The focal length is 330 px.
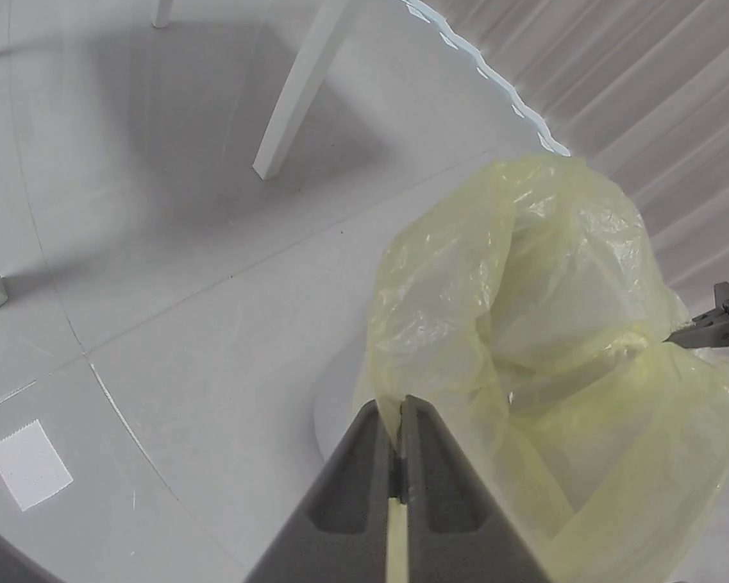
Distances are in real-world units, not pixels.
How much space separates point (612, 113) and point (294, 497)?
1437 mm

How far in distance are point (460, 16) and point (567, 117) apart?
0.631 meters

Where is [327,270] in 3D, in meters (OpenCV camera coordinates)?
(-0.045, -0.024, 0.401)

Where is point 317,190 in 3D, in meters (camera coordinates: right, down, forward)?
(-0.066, -0.137, 0.443)

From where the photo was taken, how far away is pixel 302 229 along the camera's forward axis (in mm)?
405

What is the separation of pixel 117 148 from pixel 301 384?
0.341 m

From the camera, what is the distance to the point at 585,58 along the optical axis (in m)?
0.877

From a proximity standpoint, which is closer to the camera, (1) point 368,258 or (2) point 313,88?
(2) point 313,88

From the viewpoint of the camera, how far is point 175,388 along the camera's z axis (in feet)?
0.904

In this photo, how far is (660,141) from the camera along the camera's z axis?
0.855 metres

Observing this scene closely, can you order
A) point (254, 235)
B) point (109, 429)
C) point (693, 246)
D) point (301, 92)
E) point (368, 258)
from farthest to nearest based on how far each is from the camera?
point (693, 246), point (368, 258), point (254, 235), point (301, 92), point (109, 429)

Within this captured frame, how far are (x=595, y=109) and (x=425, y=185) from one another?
0.975 meters

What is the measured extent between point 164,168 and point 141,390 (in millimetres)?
244

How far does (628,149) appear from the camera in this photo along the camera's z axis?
3.110 feet

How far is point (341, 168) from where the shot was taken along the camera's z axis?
481 mm

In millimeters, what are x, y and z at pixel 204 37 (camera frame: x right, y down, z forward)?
(-295, -430, 444)

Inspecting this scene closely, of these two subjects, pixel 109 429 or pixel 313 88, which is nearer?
pixel 109 429

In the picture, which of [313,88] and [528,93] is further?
[528,93]

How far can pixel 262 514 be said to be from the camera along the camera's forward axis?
268mm

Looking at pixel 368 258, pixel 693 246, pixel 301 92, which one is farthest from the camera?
pixel 693 246

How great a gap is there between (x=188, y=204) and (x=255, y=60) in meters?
0.340

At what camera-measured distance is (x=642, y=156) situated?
3.040 feet

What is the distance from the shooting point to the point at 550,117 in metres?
1.094
